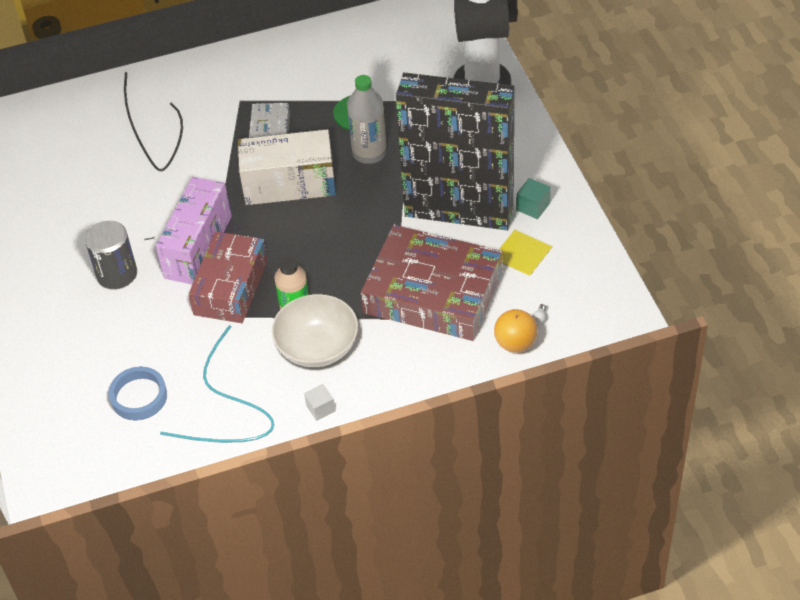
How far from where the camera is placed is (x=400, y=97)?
8.576 feet

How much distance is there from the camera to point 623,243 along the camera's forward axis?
3.77 m

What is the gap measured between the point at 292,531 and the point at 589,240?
0.74 metres

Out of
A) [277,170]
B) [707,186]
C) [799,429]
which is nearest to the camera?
[277,170]

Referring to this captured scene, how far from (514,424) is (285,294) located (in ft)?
1.49

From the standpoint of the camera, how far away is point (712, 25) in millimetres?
4243

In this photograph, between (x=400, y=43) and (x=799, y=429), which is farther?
(x=799, y=429)

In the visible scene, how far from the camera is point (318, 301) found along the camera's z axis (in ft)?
8.80

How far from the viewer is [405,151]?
2.71 metres

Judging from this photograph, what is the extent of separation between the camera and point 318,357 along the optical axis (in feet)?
8.70

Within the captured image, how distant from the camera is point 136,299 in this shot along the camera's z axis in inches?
108.59

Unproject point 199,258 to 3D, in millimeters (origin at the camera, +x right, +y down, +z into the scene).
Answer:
(-354, -73, 2752)

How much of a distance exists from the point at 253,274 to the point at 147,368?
9.91 inches

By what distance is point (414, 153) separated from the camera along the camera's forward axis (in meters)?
2.71

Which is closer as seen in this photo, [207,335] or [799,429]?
[207,335]

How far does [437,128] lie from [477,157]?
0.295 ft

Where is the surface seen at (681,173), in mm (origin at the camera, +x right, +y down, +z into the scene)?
(705, -317, 3905)
